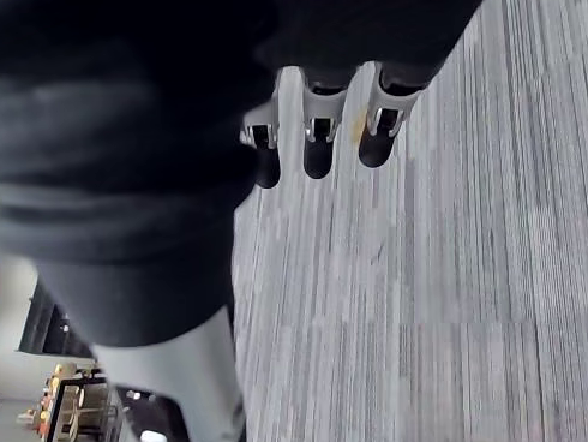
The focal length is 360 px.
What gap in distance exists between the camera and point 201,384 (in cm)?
6.7

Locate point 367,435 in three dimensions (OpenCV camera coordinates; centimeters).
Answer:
(18.0, 52.2, 88.4)

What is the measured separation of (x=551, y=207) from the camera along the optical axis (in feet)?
2.023

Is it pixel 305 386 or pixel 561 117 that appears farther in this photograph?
pixel 305 386

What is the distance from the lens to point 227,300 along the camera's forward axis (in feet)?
0.226

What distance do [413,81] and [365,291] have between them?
93.6cm

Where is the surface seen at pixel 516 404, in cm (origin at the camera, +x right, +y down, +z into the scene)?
(37.1, 30.5, 60.0)

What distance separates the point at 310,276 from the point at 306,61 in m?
1.239

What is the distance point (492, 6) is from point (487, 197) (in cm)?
44.2

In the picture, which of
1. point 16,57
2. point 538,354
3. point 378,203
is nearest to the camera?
point 16,57

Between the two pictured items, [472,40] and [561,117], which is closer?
[561,117]

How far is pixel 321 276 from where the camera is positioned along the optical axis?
4.005 ft

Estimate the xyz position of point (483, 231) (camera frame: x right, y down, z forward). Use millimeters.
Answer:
(377, 20, 722)

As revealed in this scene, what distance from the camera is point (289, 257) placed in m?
1.460

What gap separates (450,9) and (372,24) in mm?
15

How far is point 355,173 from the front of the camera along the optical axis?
1.160 metres

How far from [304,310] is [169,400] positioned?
4.079 ft

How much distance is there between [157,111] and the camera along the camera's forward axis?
4.4cm

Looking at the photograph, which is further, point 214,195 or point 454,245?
point 454,245

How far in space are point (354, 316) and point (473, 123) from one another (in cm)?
58.0

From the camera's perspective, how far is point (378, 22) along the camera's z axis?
6.6 centimetres

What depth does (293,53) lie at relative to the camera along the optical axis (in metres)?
0.064

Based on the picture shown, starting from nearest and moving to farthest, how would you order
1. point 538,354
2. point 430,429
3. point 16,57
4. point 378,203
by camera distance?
point 16,57, point 538,354, point 430,429, point 378,203
